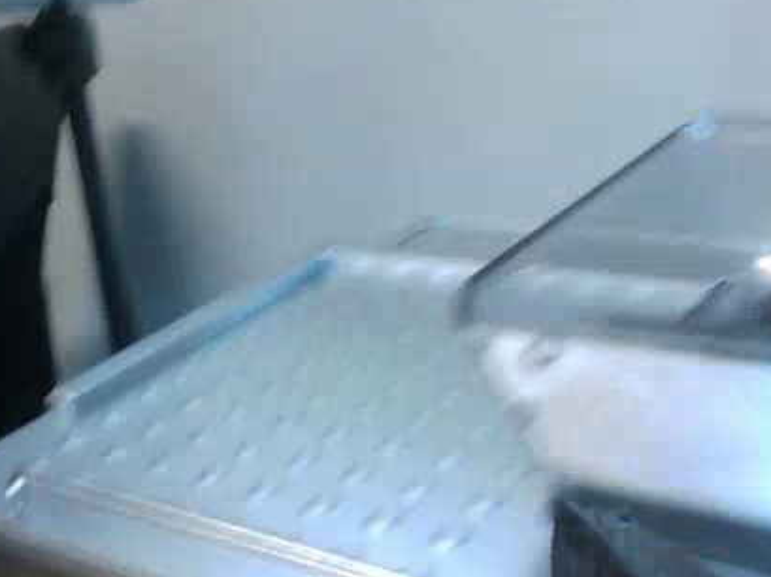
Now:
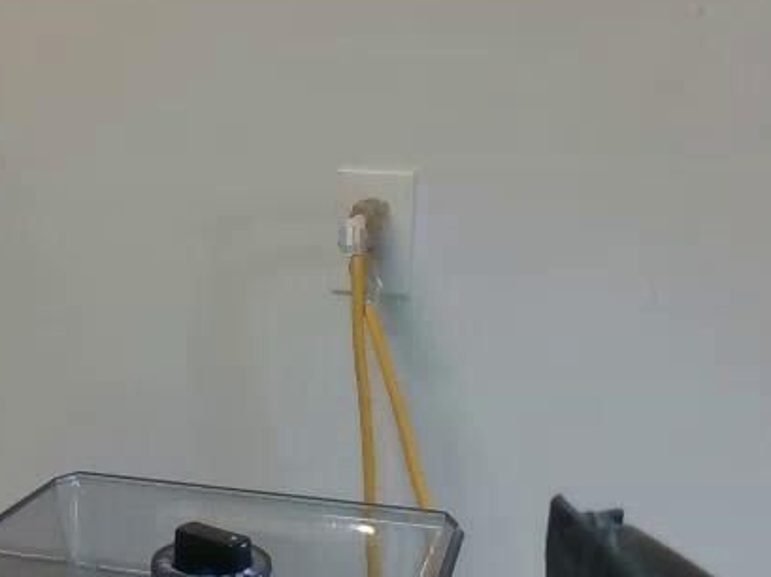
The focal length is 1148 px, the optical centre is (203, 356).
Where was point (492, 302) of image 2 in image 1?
out of view
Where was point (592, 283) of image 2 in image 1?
out of view
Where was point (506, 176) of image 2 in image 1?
out of view
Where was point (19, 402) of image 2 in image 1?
[507, 128]
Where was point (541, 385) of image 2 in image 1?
out of view
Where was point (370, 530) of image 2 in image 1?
out of view
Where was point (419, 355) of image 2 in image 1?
out of view
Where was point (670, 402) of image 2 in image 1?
out of view
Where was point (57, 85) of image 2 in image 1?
out of view
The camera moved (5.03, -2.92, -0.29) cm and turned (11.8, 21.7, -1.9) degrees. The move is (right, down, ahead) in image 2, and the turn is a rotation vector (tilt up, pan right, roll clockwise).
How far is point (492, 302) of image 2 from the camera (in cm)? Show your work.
Same point in image 1: out of view, so can't triangulate
Estimated depth ≈ 112.5 cm
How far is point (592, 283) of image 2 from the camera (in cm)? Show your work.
Same point in image 1: out of view, so can't triangulate
Estimated depth ≈ 109.5 cm
